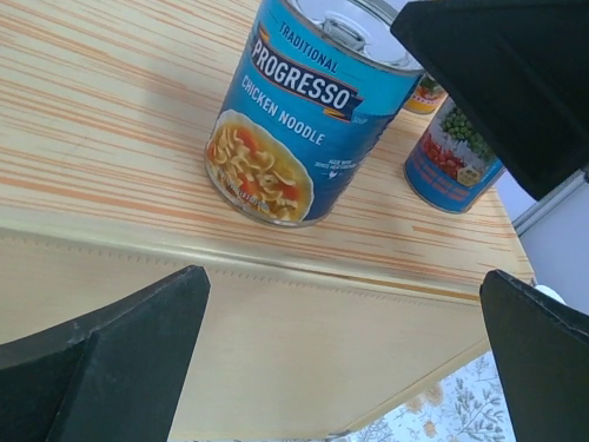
Query: If the gripper moves 4 cm in the direction it points, is it still short of the blue can at (x=322, y=79), or not? Answer yes or no.
Result: Yes
Query: State the lateral offset of the blue can at (x=322, y=79) with respect to the gripper tips. (Unit: centimetres) Number only. Positive means left.
Result: 0.8
